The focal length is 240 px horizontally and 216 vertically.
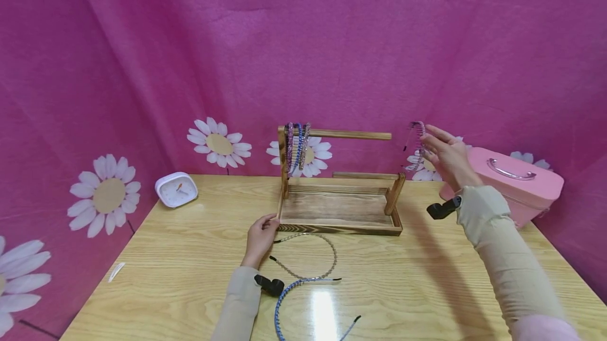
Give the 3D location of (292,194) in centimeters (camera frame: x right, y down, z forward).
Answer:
(-2.1, 7.6, 68.5)

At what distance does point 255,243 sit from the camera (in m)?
0.489

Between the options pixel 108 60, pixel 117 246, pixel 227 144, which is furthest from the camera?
pixel 227 144

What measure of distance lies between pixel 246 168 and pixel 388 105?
1.428 ft

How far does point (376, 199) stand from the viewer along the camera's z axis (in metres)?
0.664

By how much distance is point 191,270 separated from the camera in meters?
0.505

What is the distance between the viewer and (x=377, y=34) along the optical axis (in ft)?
1.540

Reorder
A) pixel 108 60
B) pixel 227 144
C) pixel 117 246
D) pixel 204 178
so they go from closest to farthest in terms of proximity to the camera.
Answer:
pixel 108 60, pixel 117 246, pixel 227 144, pixel 204 178

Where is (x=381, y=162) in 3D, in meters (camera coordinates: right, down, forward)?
(0.236, -0.027, 0.688)

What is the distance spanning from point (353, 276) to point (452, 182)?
0.925 feet

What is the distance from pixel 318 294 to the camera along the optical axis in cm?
46.6

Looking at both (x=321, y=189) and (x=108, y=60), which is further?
(x=321, y=189)

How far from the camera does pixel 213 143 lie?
666mm

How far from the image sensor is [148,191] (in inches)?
23.97

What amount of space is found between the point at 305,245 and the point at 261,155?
30.2 centimetres

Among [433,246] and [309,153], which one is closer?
[433,246]

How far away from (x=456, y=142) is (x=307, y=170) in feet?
1.294

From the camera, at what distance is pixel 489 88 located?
53.4 centimetres

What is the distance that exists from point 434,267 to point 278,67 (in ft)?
1.913

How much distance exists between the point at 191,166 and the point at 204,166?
40 millimetres

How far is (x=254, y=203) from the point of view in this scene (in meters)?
0.657

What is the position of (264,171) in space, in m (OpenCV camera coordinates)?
(-0.108, 0.003, 0.724)
